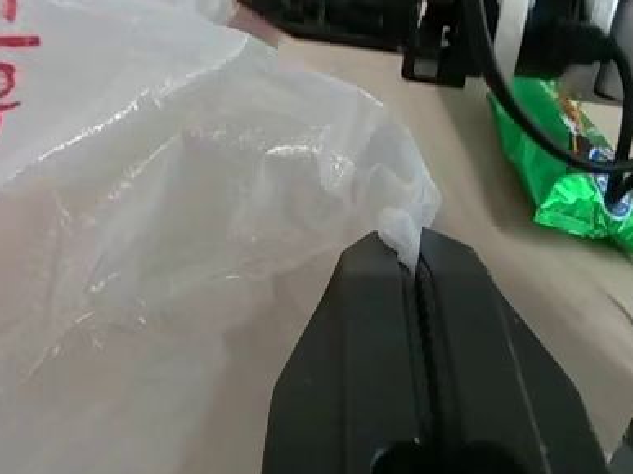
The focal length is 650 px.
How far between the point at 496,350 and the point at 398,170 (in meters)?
0.045

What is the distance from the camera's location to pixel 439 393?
65 mm

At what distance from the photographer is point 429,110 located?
17.53 inches

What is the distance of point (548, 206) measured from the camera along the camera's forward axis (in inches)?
15.34

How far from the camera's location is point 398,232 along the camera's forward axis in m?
0.087

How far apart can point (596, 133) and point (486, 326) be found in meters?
0.447

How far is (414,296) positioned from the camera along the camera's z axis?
8.0 centimetres

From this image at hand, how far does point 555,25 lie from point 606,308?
0.215 meters

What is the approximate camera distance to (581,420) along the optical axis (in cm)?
6.4

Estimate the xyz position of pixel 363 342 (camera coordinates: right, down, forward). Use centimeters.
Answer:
(0.5, 1.1, 6.9)

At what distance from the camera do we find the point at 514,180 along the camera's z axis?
44.2 cm

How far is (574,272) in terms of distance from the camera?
405 millimetres

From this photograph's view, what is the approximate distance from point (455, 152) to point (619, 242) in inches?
4.99

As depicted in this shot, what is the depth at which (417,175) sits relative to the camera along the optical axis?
107 millimetres

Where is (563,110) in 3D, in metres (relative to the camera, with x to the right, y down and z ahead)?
(0.172, -0.088, 0.447)

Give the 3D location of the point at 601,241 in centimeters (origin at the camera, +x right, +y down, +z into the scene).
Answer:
(19.6, 0.3, 44.6)
